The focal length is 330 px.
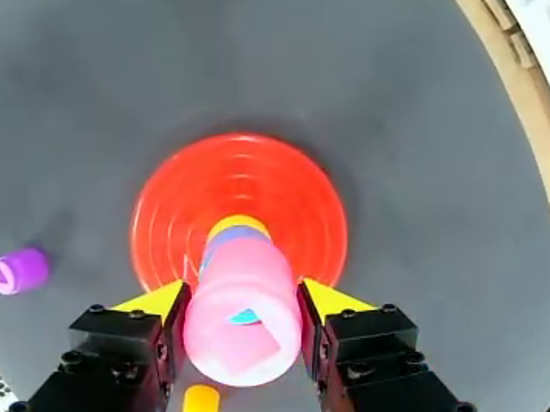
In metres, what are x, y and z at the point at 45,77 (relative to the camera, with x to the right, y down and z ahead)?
(-0.215, -0.115, 0.233)

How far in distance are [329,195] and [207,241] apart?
0.096m

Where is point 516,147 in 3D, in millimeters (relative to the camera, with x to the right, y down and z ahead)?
(272, -55, 288)

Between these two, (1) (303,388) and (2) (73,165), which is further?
(1) (303,388)

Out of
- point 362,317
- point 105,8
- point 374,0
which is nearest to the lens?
point 362,317

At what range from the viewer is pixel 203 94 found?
252mm

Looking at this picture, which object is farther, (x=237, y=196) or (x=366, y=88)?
(x=366, y=88)

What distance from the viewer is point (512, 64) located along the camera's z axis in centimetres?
107.6

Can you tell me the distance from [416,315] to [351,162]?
16.3 cm

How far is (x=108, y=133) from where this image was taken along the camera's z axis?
246 mm

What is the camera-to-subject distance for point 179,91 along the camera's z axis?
9.84 inches

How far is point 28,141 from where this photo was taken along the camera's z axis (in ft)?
0.776

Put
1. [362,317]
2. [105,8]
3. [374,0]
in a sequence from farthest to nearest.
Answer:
[374,0] → [105,8] → [362,317]

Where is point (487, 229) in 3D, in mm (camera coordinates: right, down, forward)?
(221, 31, 289)

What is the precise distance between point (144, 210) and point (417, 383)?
21.6cm

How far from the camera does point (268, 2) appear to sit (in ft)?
0.824

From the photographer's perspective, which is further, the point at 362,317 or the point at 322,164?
the point at 322,164

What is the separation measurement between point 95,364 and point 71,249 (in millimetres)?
223

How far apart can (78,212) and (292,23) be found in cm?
25.2

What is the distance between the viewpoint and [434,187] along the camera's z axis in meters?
0.279

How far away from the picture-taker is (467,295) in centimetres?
29.1

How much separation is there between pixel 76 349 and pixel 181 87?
0.226m

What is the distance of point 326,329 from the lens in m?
0.090
